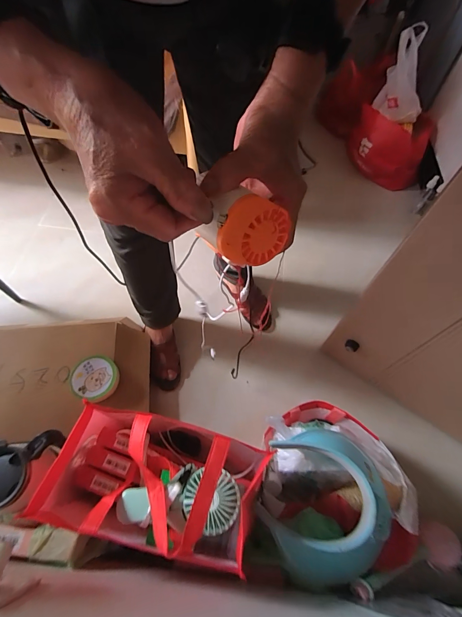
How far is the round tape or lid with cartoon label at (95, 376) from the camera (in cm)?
67.6
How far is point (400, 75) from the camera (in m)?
0.985
